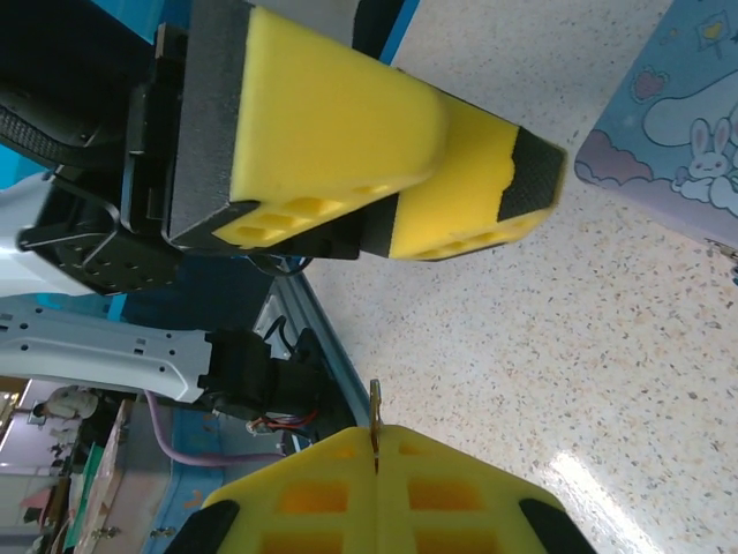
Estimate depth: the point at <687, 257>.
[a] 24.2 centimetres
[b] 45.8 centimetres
a
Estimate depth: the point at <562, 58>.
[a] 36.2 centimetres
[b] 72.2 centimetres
a
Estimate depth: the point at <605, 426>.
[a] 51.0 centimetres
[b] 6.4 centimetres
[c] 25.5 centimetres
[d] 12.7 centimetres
c
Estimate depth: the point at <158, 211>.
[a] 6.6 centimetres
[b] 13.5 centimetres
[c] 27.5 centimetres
b
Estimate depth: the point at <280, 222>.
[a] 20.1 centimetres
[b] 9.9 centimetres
b
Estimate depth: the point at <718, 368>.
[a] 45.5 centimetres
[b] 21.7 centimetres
b
